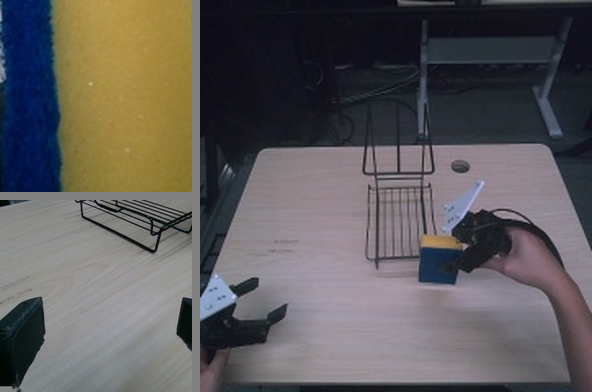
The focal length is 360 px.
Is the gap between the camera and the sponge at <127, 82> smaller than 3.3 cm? Nope
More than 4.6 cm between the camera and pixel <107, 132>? Yep
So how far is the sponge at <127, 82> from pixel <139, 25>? My estimate is 1.1 cm.
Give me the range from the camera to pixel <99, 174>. About 6.3 cm from the camera.
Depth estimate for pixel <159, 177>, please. It's 6.4 cm away.
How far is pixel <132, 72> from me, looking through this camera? Close to 6.7 cm.
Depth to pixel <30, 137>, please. 6.4 cm, roughly.
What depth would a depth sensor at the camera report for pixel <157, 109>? Pixel <157, 109> sits about 6.6 cm away.
